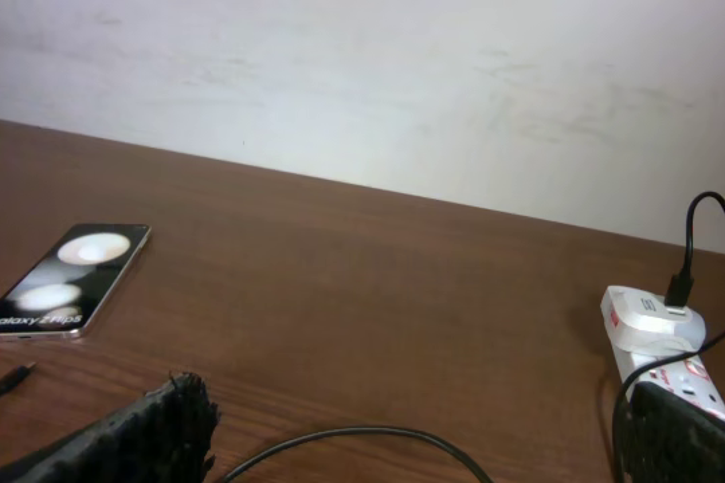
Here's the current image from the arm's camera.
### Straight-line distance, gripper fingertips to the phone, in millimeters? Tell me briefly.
From the fingertips, the distance to the phone comes to 375 mm.

